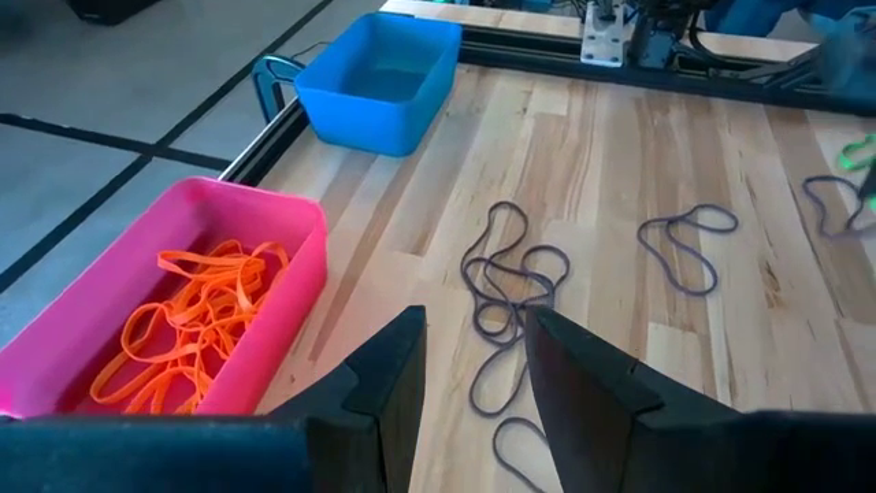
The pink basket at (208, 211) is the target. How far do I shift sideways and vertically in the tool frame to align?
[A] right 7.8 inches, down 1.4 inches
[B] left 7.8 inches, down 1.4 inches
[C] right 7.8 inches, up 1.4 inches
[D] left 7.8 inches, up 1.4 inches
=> [B]
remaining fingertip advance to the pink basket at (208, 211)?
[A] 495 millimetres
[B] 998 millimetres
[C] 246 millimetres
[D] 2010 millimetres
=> [C]
